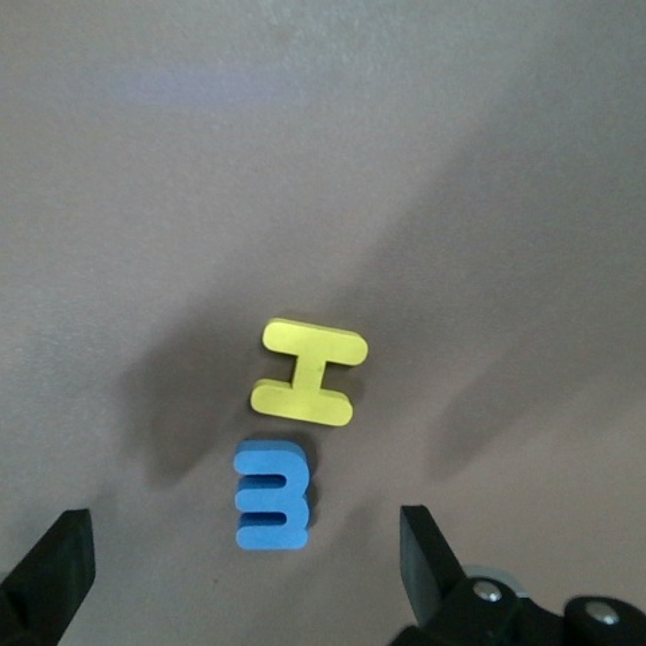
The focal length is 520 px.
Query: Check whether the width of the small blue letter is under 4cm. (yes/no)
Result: Yes.
